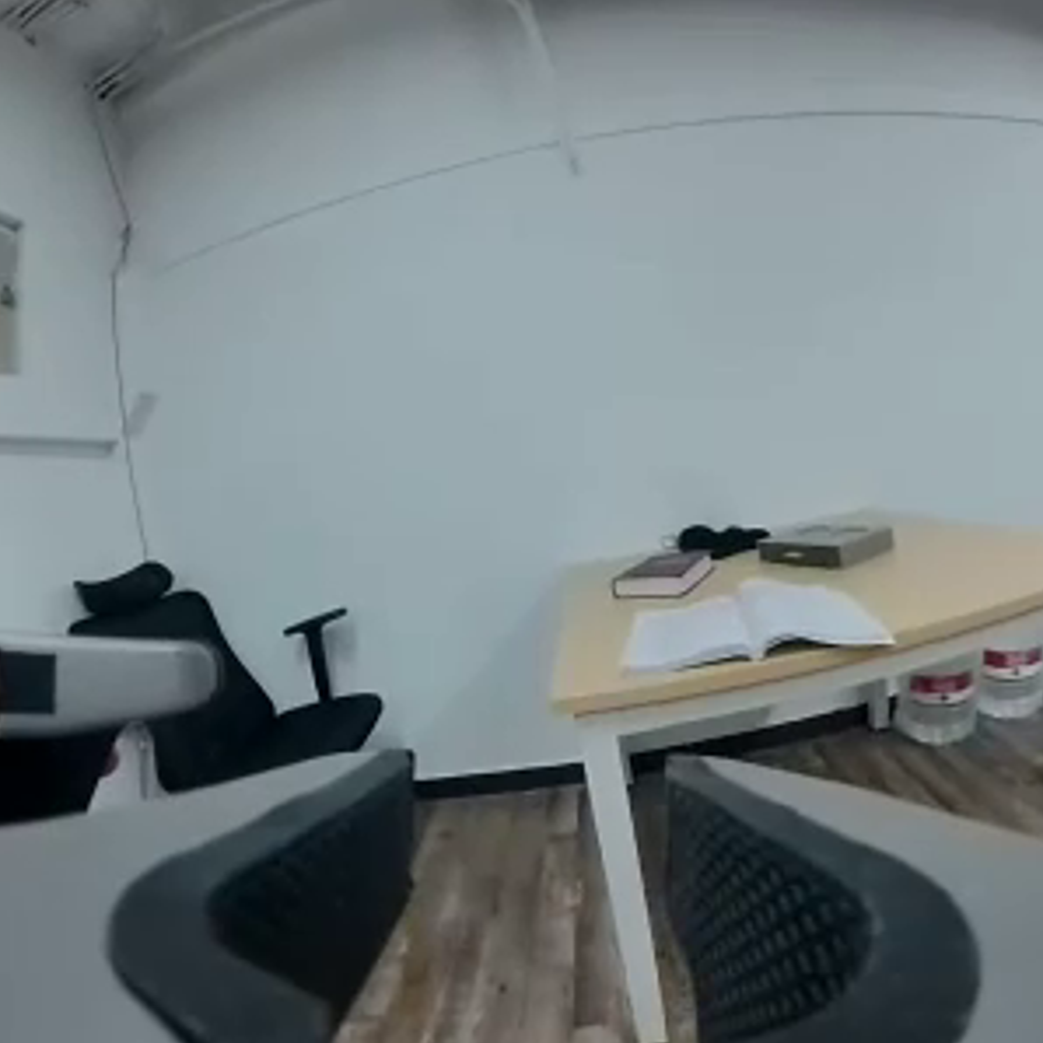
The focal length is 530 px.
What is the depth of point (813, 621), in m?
0.654
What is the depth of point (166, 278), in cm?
162.7
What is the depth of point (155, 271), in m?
1.627
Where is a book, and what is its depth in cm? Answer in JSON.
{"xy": [768, 614], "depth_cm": 69.2}
